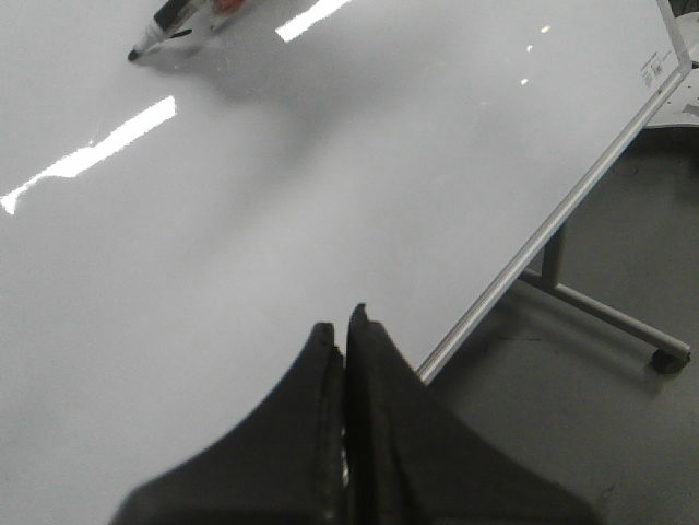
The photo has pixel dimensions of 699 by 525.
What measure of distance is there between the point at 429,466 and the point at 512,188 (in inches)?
19.00

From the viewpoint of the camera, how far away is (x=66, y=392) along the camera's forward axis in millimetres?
322

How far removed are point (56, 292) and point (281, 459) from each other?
0.990ft

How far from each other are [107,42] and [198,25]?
0.191ft

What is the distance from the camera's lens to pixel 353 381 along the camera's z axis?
0.359 feet

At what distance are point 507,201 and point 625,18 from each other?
263 millimetres

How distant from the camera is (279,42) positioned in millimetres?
383

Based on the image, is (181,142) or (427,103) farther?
(427,103)

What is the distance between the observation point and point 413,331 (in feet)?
1.51

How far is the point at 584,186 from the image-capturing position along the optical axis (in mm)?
581

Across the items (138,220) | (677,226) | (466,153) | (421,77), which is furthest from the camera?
(677,226)

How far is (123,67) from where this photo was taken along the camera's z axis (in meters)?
0.33

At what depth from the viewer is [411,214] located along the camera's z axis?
0.45 meters

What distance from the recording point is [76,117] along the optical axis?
0.32 m

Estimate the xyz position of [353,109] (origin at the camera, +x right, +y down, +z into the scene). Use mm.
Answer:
(2, -100, 417)

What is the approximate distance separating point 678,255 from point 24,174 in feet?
5.14

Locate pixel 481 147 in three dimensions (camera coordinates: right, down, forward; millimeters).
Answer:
(120, -83, 491)

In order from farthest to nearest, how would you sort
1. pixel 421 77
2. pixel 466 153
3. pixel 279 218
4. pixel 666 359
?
pixel 666 359 > pixel 466 153 > pixel 421 77 > pixel 279 218

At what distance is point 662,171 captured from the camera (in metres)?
1.69

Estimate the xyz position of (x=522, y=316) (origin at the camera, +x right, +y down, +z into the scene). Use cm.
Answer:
(44.6, 20.3, 139.2)

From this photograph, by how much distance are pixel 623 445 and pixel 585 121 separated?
33.89 inches

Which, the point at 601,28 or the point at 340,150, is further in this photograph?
the point at 601,28

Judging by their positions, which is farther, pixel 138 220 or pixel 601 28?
pixel 601 28
